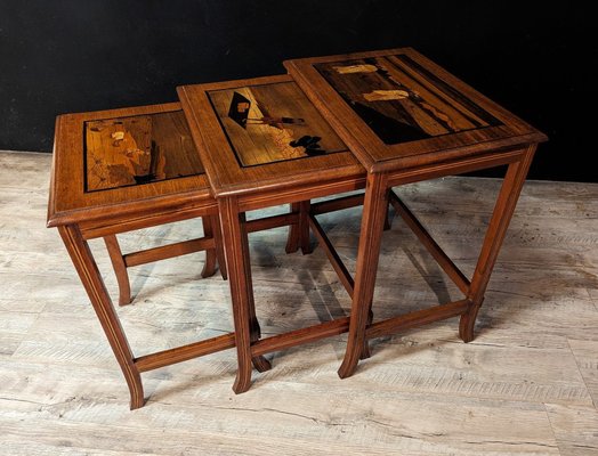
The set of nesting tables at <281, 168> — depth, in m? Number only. 1.49
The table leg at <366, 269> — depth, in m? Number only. 1.63
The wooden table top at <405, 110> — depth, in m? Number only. 1.66
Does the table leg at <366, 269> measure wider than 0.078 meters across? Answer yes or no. No.
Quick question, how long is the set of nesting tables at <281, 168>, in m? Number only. 1.19
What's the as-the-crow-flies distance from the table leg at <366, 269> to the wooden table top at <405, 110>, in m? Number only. 0.40
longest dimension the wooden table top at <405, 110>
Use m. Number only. 0.66
